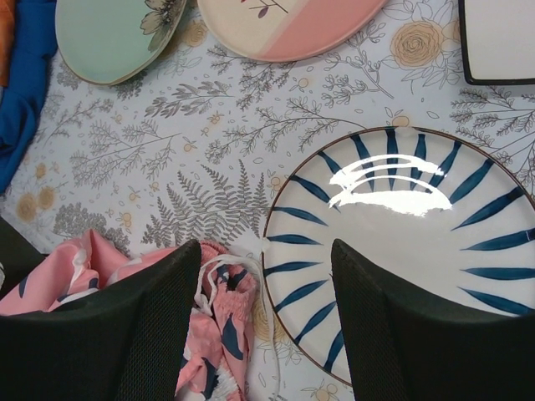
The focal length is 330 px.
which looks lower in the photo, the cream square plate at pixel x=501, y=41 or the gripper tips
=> the gripper tips
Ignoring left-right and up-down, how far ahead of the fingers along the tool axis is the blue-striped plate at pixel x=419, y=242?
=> 5.7 cm
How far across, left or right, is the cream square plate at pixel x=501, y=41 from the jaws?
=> right 16.4 cm
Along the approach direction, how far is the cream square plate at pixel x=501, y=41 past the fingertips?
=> 15.2 cm
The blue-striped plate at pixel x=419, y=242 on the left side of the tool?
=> no
